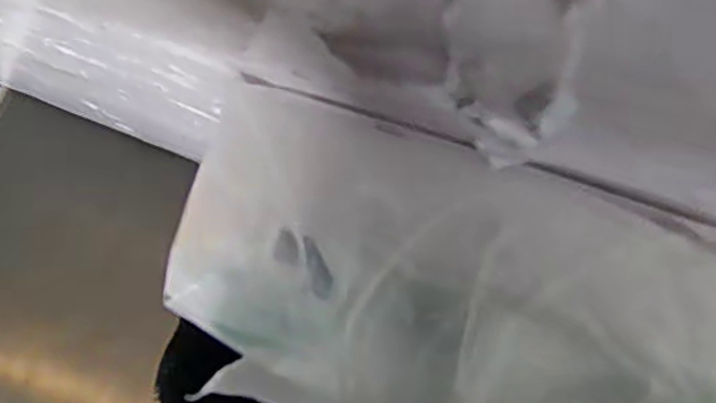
Along the viewing direction, how far away is point 471,138?
A) 4.3 cm B) 8.9 cm
B
In the actual world, point 104,318 is how far from point 706,186?
A) 19.2 cm B) 8.7 cm C) 42.1 cm
C
Going by depth from the camera, is point 136,115 the nearer one relative to point 104,318?
A) Yes B) No
A
Please report the distance between the lens and point 513,99.
A) 11.9 cm B) 7.2 cm
B
I need to know: is point 83,213 over 100 cm from the camera?
A) No B) Yes
A
Report the depth value at point 57,208.
A) 4.6 cm B) 21.3 cm C) 46.0 cm D) 9.8 cm
C
Find the depth of point 706,186.
A) 3.6 cm B) 7.5 cm C) 15.7 cm D) 1.7 cm
B
